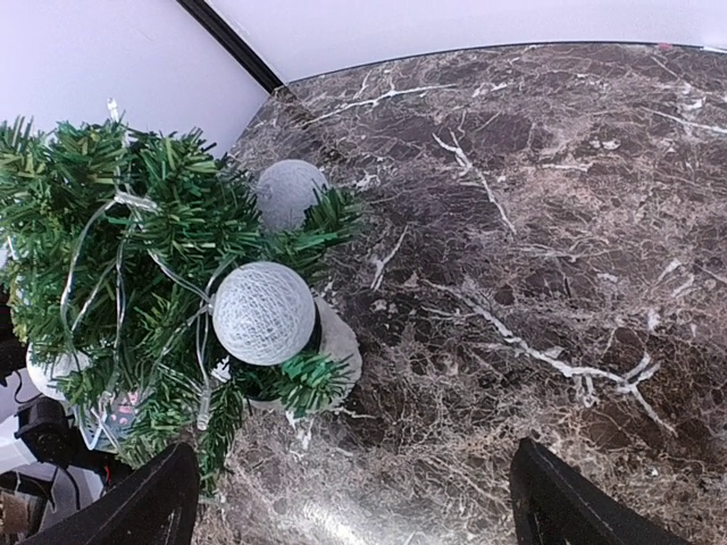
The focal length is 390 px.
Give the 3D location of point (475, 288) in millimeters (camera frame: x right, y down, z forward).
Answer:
(97, 12, 297)

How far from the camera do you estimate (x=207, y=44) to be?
0.668m

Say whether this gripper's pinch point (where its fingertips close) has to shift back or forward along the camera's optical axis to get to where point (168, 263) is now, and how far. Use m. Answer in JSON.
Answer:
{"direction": "forward", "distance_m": 0.077}

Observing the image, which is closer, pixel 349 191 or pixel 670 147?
pixel 670 147

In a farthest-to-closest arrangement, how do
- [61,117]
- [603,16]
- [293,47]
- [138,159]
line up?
[293,47], [61,117], [603,16], [138,159]

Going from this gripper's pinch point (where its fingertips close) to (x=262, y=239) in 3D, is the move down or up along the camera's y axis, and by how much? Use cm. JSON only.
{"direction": "up", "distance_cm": 6.9}

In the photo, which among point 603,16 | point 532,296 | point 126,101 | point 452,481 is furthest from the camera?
point 126,101

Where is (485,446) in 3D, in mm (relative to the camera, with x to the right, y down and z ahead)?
(90, 117, 236)

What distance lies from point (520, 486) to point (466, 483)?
16.2cm

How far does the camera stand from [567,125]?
0.315 m

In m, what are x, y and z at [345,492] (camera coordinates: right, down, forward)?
(-0.006, 0.171, 0.272)

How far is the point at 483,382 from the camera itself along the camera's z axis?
260mm

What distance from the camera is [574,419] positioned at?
0.692 feet

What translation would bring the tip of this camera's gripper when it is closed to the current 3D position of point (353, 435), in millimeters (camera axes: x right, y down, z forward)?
(0, 78, 201)

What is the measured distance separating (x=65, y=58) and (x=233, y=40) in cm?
34.4

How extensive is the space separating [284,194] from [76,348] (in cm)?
14.9

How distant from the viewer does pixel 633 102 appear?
281 mm

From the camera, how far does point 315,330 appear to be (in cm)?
19.5

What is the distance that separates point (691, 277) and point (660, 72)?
235mm

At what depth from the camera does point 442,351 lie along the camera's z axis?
0.289 m

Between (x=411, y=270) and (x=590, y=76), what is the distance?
0.940 feet

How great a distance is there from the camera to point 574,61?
34.3 cm

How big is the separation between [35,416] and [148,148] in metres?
0.474

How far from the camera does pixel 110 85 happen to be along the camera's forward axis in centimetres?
55.3

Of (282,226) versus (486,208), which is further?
(486,208)

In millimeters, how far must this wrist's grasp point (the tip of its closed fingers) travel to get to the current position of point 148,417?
128

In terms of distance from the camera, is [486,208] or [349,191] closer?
[486,208]
